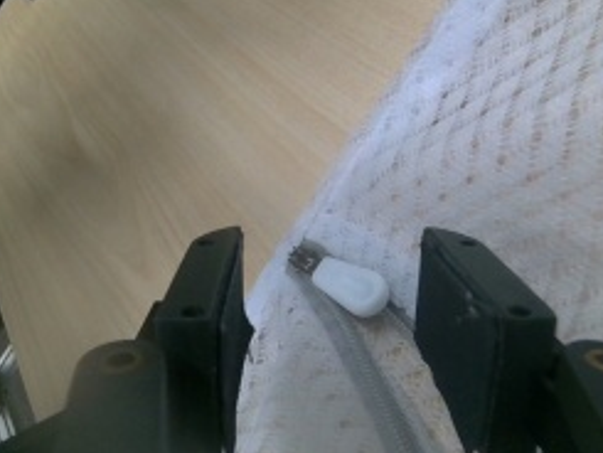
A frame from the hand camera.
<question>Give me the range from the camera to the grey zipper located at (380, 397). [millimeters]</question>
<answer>Maybe 121 mm.</answer>
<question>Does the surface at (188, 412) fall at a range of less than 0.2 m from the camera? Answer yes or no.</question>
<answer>yes</answer>
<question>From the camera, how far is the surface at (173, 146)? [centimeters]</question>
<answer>18.9 cm.</answer>
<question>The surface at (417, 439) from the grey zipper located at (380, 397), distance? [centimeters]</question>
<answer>1.2 cm</answer>
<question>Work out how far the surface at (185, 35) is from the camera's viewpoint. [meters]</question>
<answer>Roughly 0.203 m from the viewpoint.</answer>
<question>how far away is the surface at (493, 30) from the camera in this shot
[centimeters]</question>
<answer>It's 12.6 cm away.</answer>
